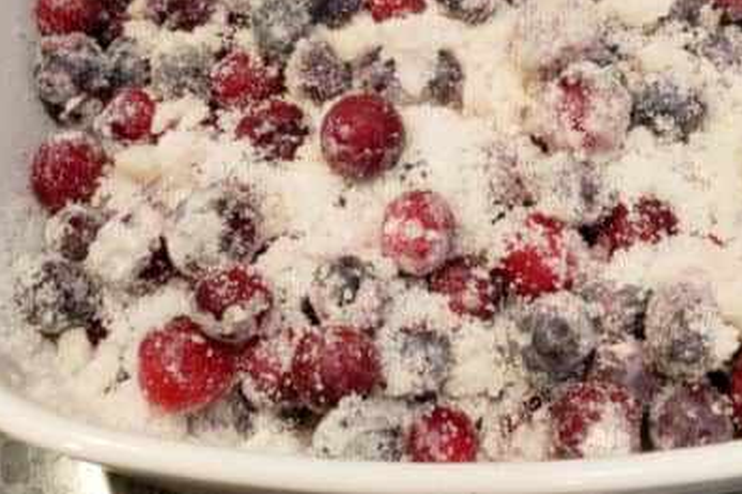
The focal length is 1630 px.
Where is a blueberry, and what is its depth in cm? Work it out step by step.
Pixel: (363, 431)
Opposite edges: (312, 438), (412, 419)
Size in pixels = sqrt((412 - 312)^2 + (438 - 419)^2) = 102 px
Physical size: about 1.6 cm
Distance = focal length * physical size / size in pixels = 1630 * 1.6 / 102 = 25.6 cm
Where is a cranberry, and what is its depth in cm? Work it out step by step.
Pixel: (183, 367)
Opposite edges: (138, 355), (233, 380)
Size in pixels = sqrt((233 - 138)^2 + (380 - 355)^2) = 98 px
Physical size: about 1.6 cm
Distance = focal length * physical size / size in pixels = 1630 * 1.6 / 98 = 26.6 cm
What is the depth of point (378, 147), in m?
0.289
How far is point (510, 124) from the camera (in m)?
0.302
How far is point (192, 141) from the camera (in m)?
0.298
